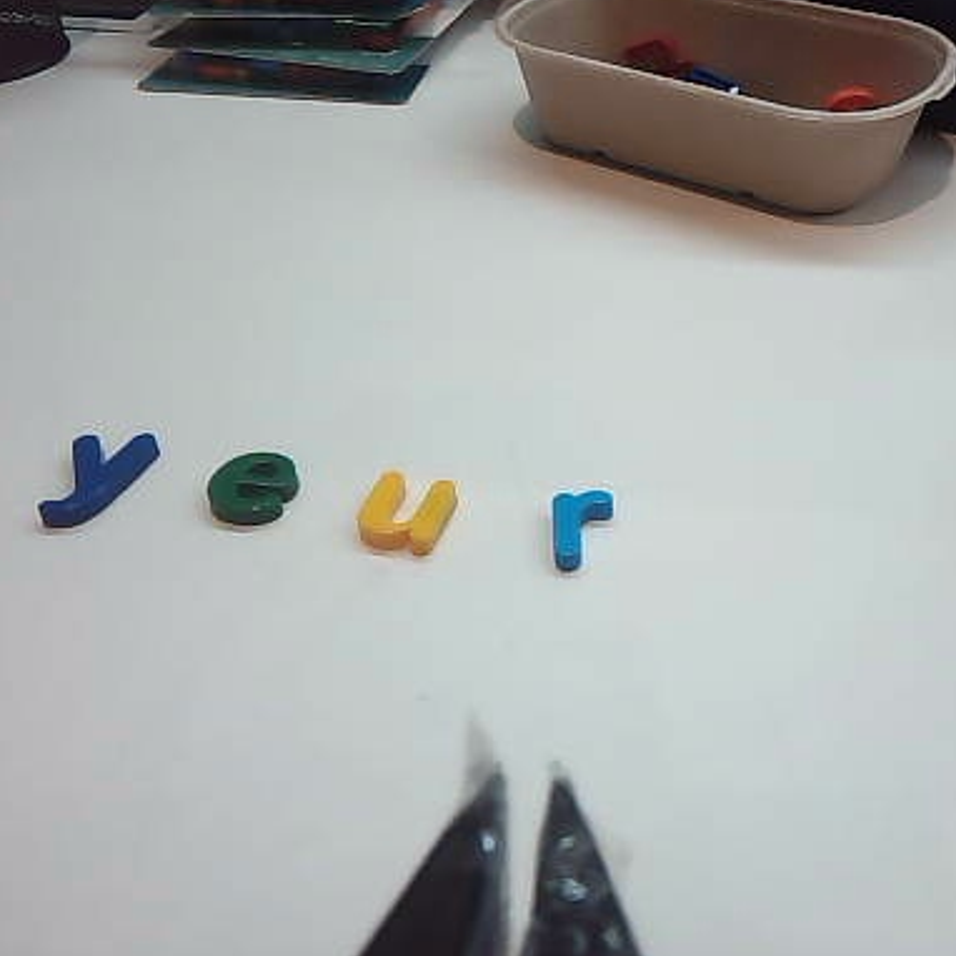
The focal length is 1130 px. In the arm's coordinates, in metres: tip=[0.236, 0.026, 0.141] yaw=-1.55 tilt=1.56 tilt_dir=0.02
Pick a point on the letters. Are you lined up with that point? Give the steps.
Letters: pixel (254, 491)
Where the gripper would land if it went straight down: below the image
Gap right in the image ~ -0.096 m
Gap up in the image ~ 0.179 m
Image right, in the arm's axes = (cos(yaw), sin(yaw)) = (cos(-1.55), sin(-1.55)) = (0.021, -1.000)
Image up, in the arm's axes = (-sin(yaw), cos(yaw)) = (1.000, 0.021)
Move = gap right * image right + gap up * image up = -0.096 * (0.021, -1.000) + 0.179 * (1.000, 0.021) = (0.177, 0.100) m
Target = tip + move = (0.236, 0.026) + (0.177, 0.100) = (0.413, 0.126) m
Distance to move = sqrt(0.177**2 + 0.100**2) = 0.203 m
Lined up (within 0.02 m)? 0.203 >= 0.02, so no
